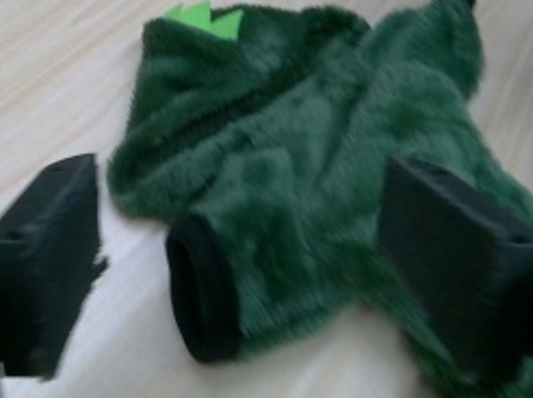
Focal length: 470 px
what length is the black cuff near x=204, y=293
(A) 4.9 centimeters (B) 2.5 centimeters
A
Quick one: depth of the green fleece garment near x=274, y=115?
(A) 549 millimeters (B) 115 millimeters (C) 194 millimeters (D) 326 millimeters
C
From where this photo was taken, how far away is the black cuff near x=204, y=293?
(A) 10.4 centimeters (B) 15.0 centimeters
B
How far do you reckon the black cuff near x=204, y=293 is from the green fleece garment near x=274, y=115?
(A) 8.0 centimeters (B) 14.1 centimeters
A
